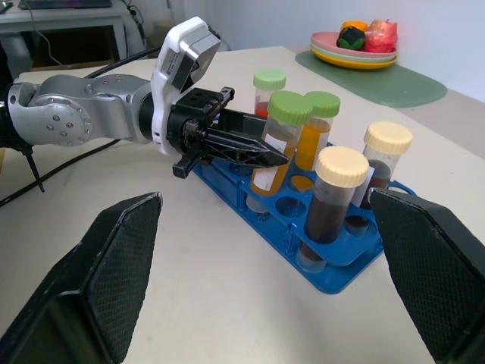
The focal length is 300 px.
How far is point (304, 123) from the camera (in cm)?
23.1
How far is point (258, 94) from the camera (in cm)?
31.6
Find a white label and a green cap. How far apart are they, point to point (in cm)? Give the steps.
White label: at (265, 176), depth ~ 26.6 cm
Green cap: at (268, 79), depth ~ 30.2 cm
Difference across the image ~ 9.9 cm
Depth difference = 30.2 - 26.6 = 3.6 cm
Straight-line distance = sqrt(difference across the image**2 + depth difference**2) = sqrt(9.9**2 + 3.6**2) = 10.5 cm
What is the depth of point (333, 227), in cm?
22.9
